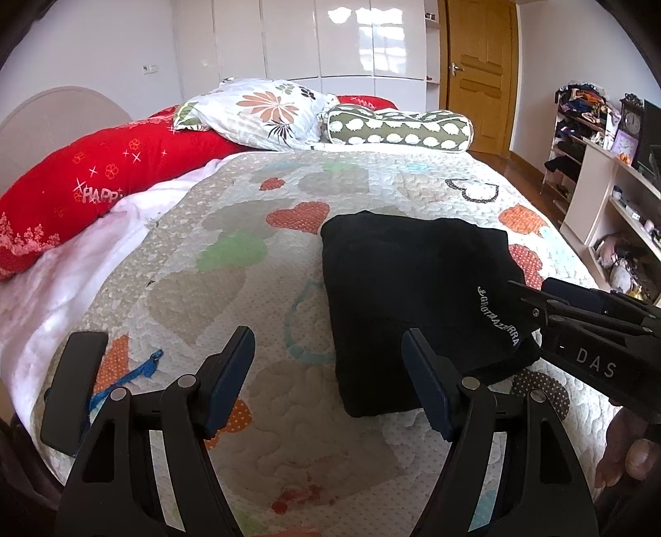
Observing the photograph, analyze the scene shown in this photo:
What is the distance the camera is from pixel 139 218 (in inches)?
16.44

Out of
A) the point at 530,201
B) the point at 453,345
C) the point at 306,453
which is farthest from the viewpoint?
the point at 530,201

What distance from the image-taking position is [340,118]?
0.566 meters

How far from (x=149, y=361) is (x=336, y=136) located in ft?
2.057

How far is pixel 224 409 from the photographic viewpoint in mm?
71

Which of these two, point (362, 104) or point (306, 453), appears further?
point (362, 104)

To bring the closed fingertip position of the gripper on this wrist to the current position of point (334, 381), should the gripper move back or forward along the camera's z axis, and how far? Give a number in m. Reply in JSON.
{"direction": "forward", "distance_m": 0.044}

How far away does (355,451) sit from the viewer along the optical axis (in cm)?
13.4

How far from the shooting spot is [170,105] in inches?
59.36

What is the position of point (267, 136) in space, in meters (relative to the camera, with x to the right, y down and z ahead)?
(-0.154, -0.338, 0.571)

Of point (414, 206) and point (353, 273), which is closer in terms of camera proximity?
point (353, 273)

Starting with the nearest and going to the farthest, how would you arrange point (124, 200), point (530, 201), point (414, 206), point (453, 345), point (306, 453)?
point (306, 453)
point (453, 345)
point (414, 206)
point (124, 200)
point (530, 201)

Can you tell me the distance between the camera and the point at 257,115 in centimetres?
55.3

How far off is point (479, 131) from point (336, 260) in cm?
299.6

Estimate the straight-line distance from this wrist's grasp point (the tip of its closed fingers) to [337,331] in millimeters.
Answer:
41

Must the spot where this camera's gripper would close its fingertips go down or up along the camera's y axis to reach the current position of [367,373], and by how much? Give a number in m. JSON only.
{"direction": "down", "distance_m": 0.028}

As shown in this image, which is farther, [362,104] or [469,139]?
[362,104]

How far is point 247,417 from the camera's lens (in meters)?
0.154

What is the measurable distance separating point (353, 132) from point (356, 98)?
57.2cm

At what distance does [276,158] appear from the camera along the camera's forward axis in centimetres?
54.6

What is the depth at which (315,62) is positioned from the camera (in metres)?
1.480

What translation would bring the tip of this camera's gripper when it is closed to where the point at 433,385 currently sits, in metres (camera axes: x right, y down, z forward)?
(0.036, 0.004, -0.056)

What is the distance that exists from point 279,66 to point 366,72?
686mm

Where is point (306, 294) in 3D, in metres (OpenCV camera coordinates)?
(-0.020, 0.023, 0.242)

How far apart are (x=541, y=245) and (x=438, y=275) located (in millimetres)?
230

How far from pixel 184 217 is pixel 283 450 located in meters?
0.394

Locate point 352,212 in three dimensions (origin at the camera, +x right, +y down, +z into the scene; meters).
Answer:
(0.035, -0.082, 0.355)
